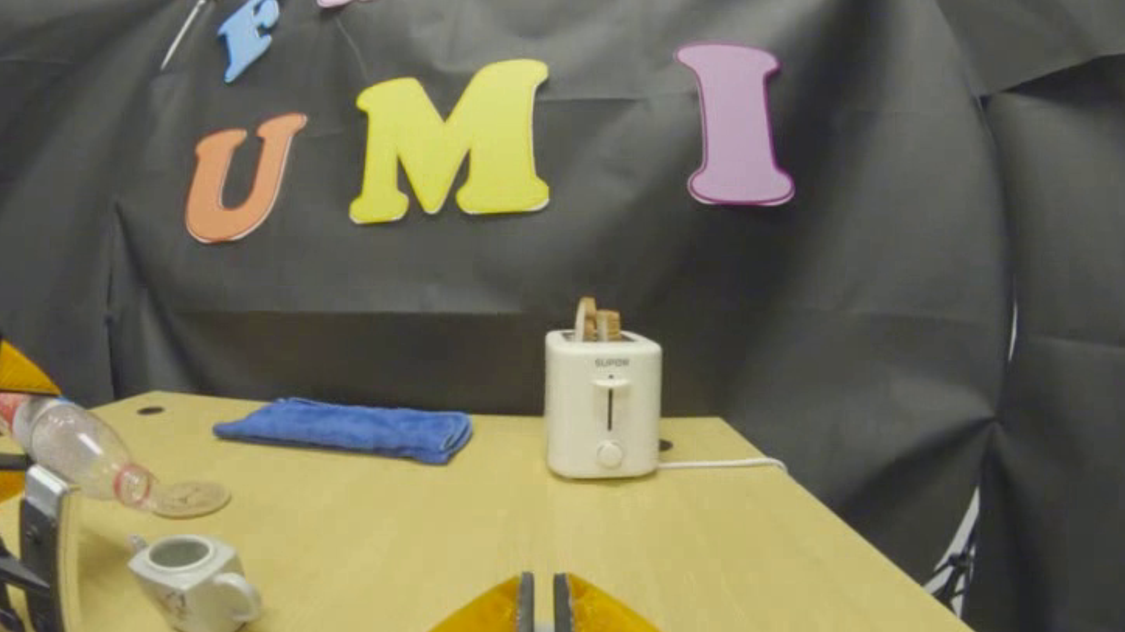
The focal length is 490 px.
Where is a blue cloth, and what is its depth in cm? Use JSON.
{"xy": [418, 435], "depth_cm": 59.7}
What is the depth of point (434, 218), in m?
0.728
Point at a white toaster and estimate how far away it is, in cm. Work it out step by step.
Pixel: (605, 373)
Endpoints: (544, 403), (659, 405)
Apparent size = √((659 − 544)² + (405 − 403)²) = 115 px
Real size ≈ 12.0 cm
Depth = focal length × real size ÷ apparent size = 490 × 12.0 ÷ 115 = 51.1 cm
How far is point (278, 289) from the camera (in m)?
0.759
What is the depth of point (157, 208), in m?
0.766
